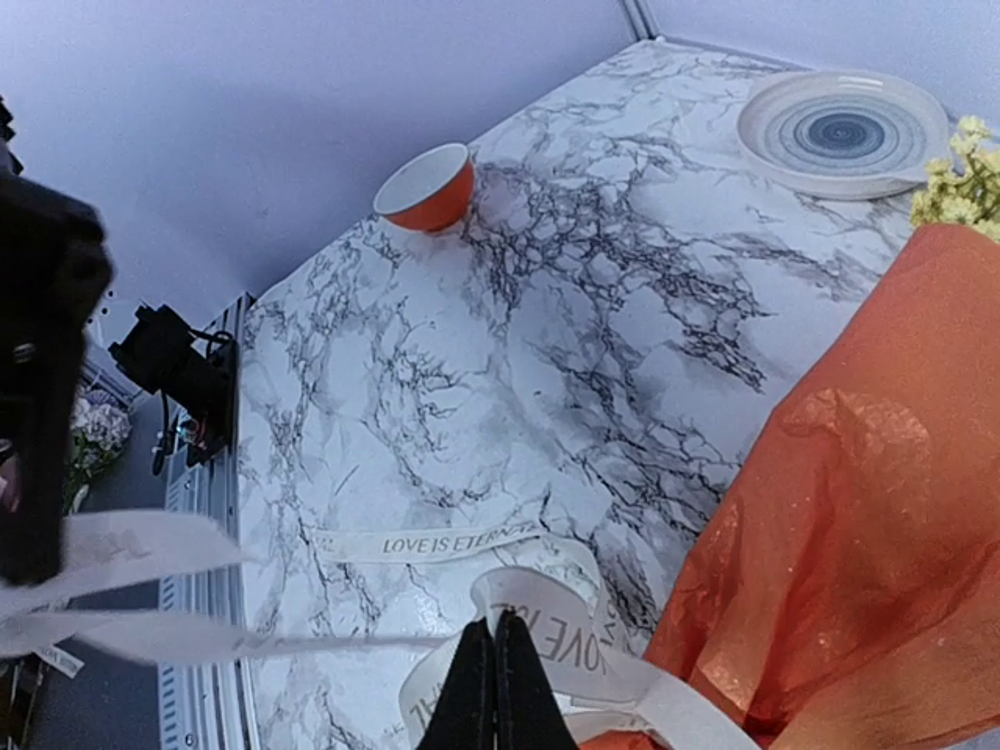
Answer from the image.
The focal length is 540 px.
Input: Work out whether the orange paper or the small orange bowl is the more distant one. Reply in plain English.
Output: It's the small orange bowl.
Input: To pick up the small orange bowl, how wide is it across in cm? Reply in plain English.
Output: Just about 10.2 centimeters.
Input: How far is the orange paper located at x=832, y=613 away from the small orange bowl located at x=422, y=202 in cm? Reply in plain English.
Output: Close to 46.8 centimeters.
